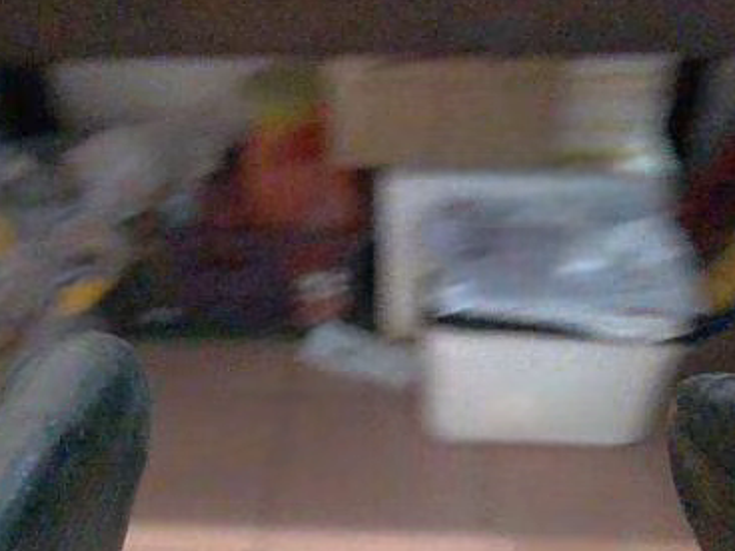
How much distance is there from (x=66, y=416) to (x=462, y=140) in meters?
1.050

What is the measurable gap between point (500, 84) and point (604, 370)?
0.381m

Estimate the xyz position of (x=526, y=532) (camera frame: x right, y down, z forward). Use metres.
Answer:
(0.197, 0.317, 0.990)

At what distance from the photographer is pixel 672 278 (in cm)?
95.6

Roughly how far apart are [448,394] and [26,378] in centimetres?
99.3

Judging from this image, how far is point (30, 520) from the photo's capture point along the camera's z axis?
0.066m

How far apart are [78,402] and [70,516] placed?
0.039ft

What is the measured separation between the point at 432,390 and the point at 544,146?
35.7 cm

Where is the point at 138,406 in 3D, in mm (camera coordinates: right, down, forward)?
(-27, 15, 95)

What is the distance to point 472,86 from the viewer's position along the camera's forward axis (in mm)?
1055

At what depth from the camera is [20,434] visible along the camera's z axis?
0.241 feet

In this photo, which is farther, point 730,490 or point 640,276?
point 640,276

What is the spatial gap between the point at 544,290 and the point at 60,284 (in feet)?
2.079

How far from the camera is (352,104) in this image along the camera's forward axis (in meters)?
1.077

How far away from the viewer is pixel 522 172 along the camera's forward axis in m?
1.101

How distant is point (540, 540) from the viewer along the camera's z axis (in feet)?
3.210

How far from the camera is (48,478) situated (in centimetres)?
7.0

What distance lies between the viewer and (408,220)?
1.143 meters

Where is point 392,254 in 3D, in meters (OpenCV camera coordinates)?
(0.037, -0.030, 1.181)
